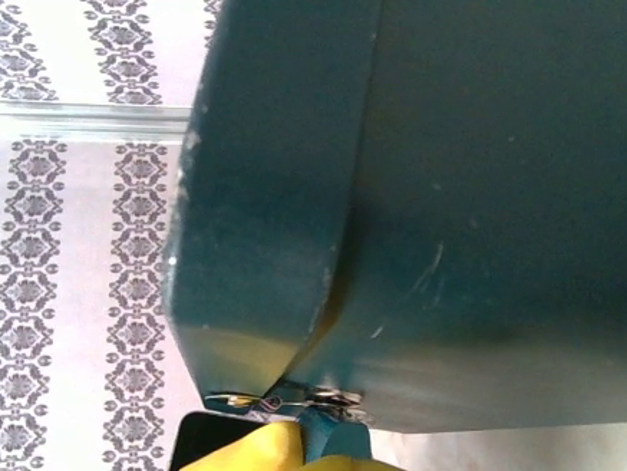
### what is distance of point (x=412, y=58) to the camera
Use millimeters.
62 mm

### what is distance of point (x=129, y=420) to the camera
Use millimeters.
696 mm

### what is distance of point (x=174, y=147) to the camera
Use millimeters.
848 mm

